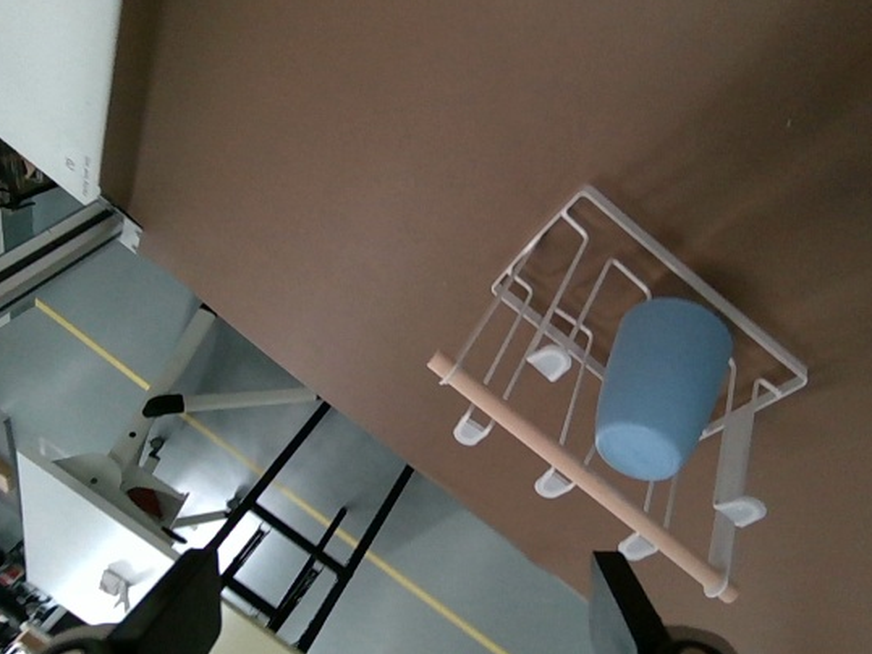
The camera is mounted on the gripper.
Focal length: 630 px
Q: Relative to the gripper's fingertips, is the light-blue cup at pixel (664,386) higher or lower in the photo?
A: higher
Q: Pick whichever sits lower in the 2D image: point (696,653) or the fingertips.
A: point (696,653)
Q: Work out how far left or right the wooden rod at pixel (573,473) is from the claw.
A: right: 3.5in
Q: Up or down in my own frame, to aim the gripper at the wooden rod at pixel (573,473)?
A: down
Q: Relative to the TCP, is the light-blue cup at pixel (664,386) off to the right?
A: yes
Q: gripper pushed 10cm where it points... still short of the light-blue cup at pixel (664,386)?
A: yes
